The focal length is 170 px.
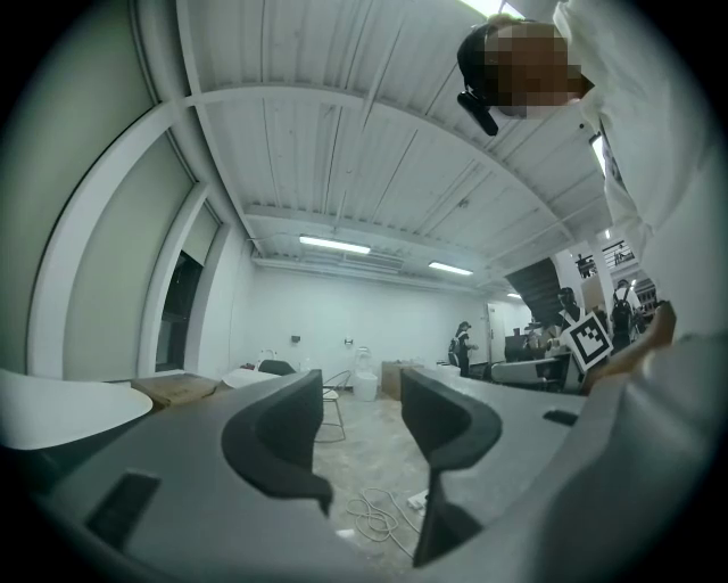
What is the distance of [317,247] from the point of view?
133.26 inches

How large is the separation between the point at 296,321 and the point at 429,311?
3363 millimetres

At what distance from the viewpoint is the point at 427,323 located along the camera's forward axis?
4.34 m

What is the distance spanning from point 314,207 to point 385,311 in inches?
109.12

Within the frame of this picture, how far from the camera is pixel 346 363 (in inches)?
140.20

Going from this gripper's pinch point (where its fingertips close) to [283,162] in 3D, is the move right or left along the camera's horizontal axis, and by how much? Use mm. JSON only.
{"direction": "left", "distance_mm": 920}

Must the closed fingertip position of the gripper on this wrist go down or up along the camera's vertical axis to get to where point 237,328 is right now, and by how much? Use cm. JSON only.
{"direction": "down", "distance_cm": 69.4}

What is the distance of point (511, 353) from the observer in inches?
126.15

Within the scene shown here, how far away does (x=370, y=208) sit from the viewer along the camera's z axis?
2379 millimetres

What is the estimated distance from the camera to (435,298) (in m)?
4.60

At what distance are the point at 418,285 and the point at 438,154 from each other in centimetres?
313.4

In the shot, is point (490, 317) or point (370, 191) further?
point (490, 317)

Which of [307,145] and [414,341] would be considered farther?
[414,341]

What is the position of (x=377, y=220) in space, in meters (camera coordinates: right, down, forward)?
(0.217, -1.089, 2.619)

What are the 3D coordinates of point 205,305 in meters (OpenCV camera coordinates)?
(-2.113, 0.230, 1.808)

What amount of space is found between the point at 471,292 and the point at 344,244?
4.25 m

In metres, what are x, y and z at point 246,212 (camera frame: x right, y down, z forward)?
(-1.750, -1.141, 2.149)

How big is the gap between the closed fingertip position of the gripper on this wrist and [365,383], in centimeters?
322.4

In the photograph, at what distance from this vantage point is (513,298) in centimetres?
548.6

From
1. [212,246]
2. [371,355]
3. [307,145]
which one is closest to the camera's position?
[307,145]

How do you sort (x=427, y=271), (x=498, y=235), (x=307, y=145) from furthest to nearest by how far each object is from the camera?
(x=427, y=271)
(x=498, y=235)
(x=307, y=145)

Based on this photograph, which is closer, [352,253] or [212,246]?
[212,246]

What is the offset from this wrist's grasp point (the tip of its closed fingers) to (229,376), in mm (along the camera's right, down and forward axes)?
(-1283, 782, 1168)

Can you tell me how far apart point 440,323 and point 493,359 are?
2.43m

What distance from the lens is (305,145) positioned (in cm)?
142.3

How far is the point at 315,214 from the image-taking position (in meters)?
2.45

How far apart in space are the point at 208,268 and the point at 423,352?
4.72m
